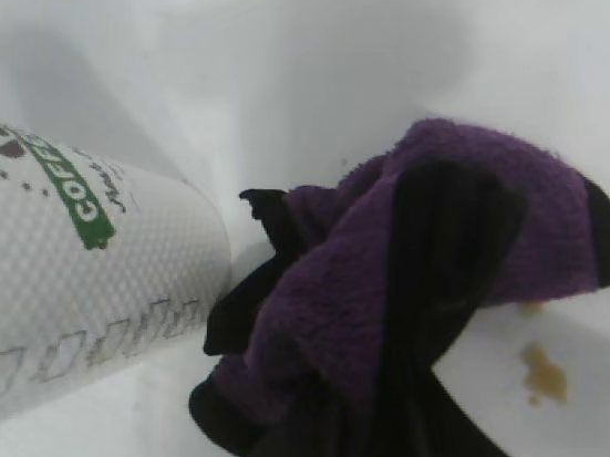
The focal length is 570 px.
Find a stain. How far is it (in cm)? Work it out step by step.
Pixel: (545, 381)
Edges: (540, 344), (548, 397)
Size in the image = sqrt((548 - 540)**2 + (397 - 344)**2) = 54 px
Physical size ~ 1.3 cm
Depth = focal length * physical size / size in the image = 570 * 1.3 / 54 = 13.7 cm
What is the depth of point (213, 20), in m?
0.174
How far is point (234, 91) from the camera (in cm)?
17.1
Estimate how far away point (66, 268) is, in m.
0.111
